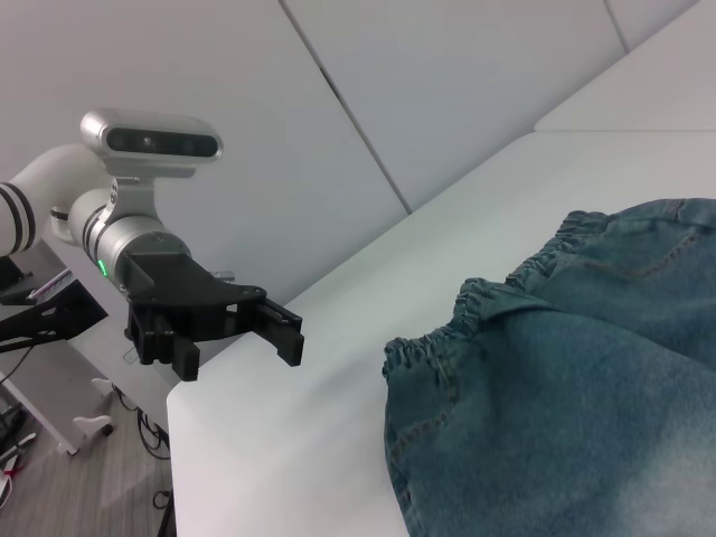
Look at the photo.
Of the gathered waist @ [470, 314] and the spot at pixel [451, 255], which has the smaller depth?
The gathered waist @ [470, 314]
Roughly how far is the spot at pixel [37, 385] from the gathered waist @ [470, 314] in the actual scene? Measure in inches.
101.4in
From where this photo was taken, how far away is the spot at pixel [539, 384]? Measure in inches.
17.4in
Between the spot at pixel [111, 50] and the spot at pixel [37, 385], which is further from where the shot was taken?
The spot at pixel [37, 385]
Camera-to-spot at pixel [342, 294] range? Measure in inches.
32.1in
Distance of the spot at pixel [111, 50] relative to the spot at pixel [451, 255]? Measure in inches.
17.1in
distance camera the spot at pixel [596, 131]
Measure in inches.
31.5in
